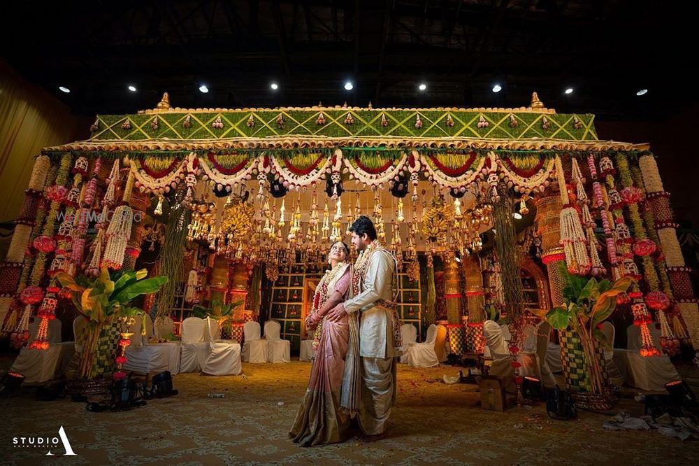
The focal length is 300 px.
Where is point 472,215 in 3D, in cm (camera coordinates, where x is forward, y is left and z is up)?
(696, -282, 41)

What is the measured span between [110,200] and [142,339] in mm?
3037

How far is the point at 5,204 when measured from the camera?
6676mm

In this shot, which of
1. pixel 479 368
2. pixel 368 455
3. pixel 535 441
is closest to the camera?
pixel 368 455

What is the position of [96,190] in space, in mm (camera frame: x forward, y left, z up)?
(4559, 3809, 637)

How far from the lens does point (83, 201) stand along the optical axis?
172 inches

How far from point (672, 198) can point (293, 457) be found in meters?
10.4

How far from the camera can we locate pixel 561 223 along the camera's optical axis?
13.9 ft

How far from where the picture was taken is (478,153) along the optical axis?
14.6 feet

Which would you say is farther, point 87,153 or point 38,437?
point 87,153

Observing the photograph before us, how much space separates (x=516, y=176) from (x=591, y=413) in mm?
3042

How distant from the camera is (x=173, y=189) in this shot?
205 inches

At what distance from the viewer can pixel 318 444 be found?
7.68 feet

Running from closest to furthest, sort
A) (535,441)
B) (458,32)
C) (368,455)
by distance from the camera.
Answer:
1. (368,455)
2. (535,441)
3. (458,32)

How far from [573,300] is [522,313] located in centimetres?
77

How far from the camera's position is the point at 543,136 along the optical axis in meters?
4.56

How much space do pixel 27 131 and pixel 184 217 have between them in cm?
549

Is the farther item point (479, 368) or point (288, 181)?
point (479, 368)

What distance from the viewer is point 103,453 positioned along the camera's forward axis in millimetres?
2076

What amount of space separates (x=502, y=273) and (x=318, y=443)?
12.9 ft

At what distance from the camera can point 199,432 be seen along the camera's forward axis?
2605 mm

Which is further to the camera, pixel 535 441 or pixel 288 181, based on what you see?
pixel 288 181

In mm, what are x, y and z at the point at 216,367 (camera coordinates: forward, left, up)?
(6203, 2731, -2760)
